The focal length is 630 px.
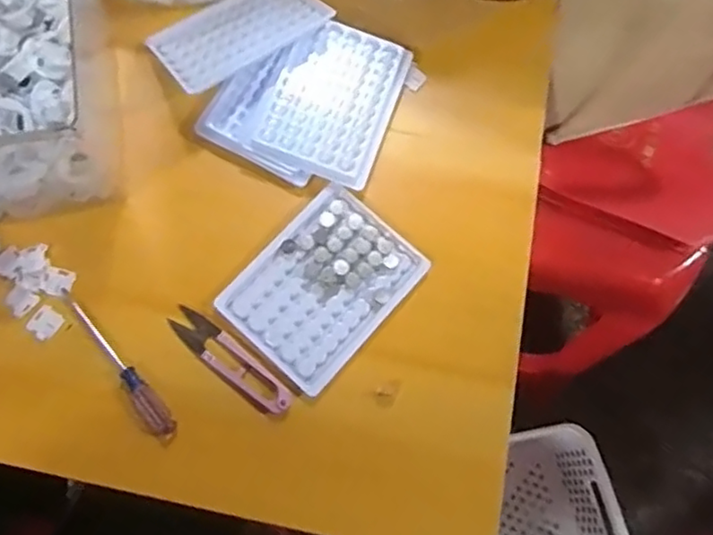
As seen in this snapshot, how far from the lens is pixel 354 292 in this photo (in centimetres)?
45.5

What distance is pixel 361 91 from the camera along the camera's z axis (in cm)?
48.0

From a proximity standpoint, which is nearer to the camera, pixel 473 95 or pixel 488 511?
pixel 488 511

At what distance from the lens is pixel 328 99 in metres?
0.477

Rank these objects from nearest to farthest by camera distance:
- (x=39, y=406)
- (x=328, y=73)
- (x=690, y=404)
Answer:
(x=39, y=406) < (x=328, y=73) < (x=690, y=404)

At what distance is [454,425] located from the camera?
43.2 cm

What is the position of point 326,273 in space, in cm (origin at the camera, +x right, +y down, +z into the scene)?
(-2.2, 0.4, 45.5)

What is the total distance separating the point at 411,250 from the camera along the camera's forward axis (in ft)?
1.536

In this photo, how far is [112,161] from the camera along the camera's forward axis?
462 millimetres

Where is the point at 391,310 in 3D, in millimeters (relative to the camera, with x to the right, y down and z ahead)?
(25, 30, 453)

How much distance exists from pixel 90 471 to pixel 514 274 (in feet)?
1.057

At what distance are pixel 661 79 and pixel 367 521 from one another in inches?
15.03

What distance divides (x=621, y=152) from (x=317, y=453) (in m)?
0.388

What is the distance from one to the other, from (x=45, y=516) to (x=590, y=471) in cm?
60.0

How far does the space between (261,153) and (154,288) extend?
127 millimetres

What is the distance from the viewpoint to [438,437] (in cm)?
43.1

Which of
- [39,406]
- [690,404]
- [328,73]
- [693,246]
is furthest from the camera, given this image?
[690,404]

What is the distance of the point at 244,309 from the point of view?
44.6 centimetres

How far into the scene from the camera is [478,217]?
0.483 m

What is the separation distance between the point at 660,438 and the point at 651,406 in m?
0.050

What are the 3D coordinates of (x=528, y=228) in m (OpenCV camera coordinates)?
(0.128, -0.030, 0.480)
